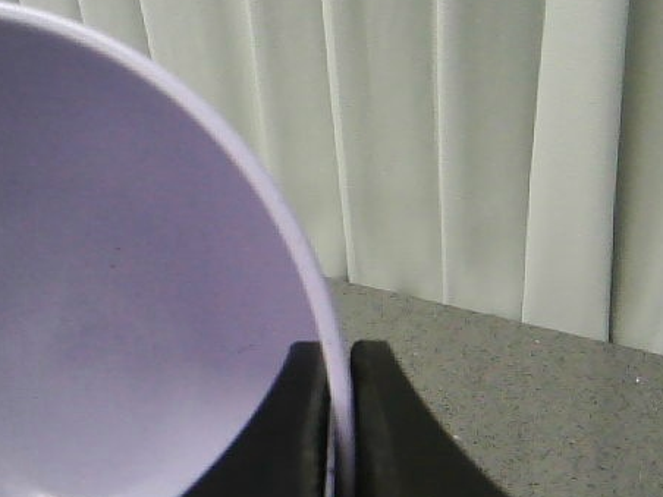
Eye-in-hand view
Could you estimate how far the surface at (407, 71) is from the camera?
Answer: Roughly 76.8 cm from the viewpoint.
Could you estimate how far the surface at (621, 43) is from the camera?
Answer: Close to 61.5 cm.
What distance is there between the surface at (200, 343) and the surface at (35, 333)?
Answer: Estimated: 4.1 cm.
Is the surface at (455, 251) nearer to the camera than the surface at (35, 333), or the other way round?
Answer: The surface at (35, 333) is nearer.
Is the surface at (200, 343) further away from the camera than the surface at (508, 267)?
Answer: No.
So how far away from us is the surface at (30, 442) in this picture?
Answer: 17.5 cm, roughly.
